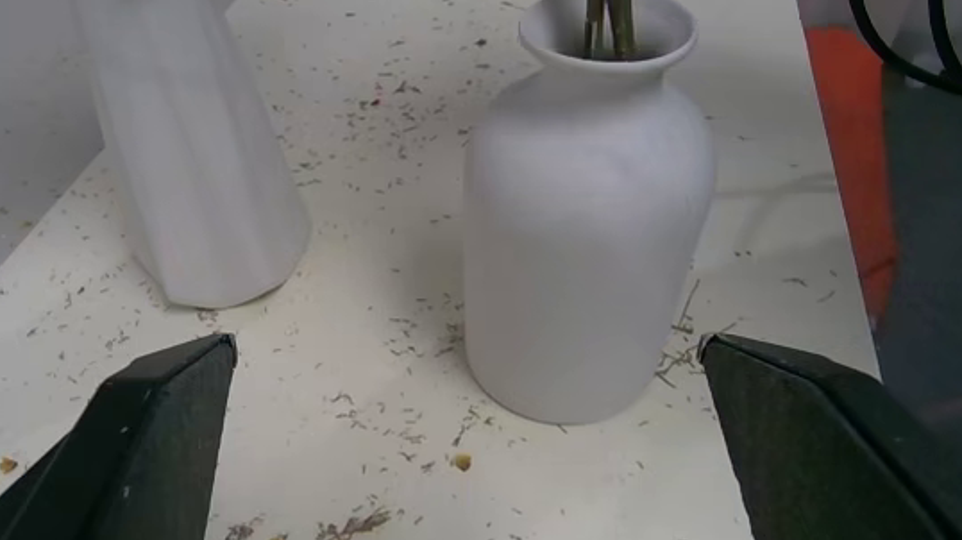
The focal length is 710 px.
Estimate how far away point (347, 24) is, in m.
0.465
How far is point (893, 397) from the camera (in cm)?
7.4
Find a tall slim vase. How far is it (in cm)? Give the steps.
Pixel: (183, 145)
Opposite edges: (106, 146), (263, 102)
Span in pixels = sqrt((263 - 106)^2 + (146 - 102)^2) = 163 px
True span ≈ 5.6 cm
Depth = focal length * true span / span in pixels = 710 * 5.6 / 163 = 24.4 cm
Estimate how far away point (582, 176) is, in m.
0.176
